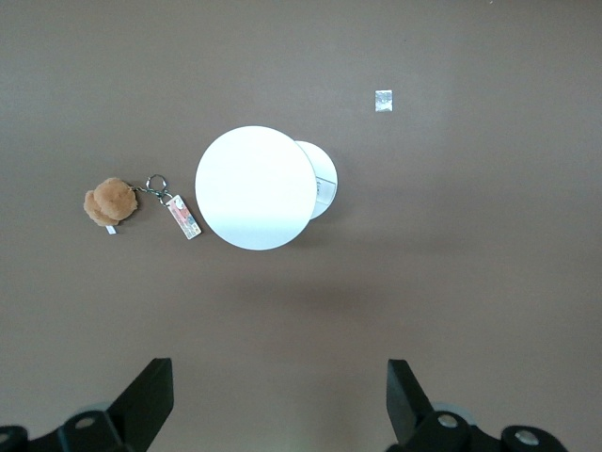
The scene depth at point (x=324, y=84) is 536 millimeters.
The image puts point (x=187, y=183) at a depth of 575 millimeters.
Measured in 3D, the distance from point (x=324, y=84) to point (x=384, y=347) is 431 millimeters.
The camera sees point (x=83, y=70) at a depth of 549 millimeters.
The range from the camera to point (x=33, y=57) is 550 millimeters.
